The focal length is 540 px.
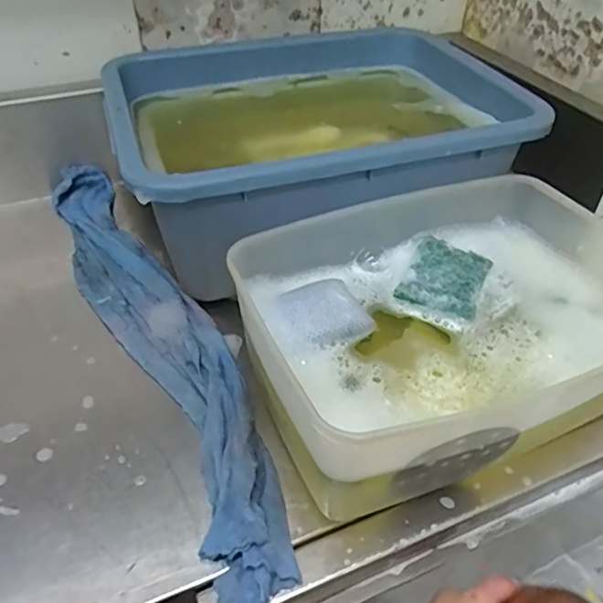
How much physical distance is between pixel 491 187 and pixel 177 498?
18.14 inches

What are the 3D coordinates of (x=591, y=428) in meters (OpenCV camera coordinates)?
(0.288, 0.127, 0.538)

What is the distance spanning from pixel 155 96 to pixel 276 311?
0.453 meters

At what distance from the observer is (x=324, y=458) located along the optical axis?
0.396 metres

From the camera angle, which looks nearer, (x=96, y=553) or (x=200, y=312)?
(x=96, y=553)

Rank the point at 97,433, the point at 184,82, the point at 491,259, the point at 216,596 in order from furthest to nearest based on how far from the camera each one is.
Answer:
the point at 184,82 → the point at 491,259 → the point at 97,433 → the point at 216,596

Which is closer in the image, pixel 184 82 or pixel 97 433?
pixel 97 433

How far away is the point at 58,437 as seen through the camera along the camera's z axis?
531 mm

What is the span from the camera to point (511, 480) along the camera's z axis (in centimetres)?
50.3

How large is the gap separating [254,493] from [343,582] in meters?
0.104

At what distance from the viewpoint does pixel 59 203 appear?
82.3 cm

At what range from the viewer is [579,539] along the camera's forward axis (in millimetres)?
693

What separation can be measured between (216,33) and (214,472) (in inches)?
26.49

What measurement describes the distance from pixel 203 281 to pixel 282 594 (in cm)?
34.9

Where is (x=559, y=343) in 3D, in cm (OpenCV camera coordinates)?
(24.2, 3.9, 50.8)

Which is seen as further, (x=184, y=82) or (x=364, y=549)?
(x=184, y=82)

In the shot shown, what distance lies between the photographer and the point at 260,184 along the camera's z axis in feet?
1.762

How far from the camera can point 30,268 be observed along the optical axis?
0.870 m

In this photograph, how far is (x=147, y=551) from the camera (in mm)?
454

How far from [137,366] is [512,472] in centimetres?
40.0

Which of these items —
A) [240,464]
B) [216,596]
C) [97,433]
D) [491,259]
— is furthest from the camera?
[491,259]

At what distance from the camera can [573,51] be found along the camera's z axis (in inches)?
32.17

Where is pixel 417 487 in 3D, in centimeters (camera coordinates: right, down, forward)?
(9.9, 15.9, 46.3)
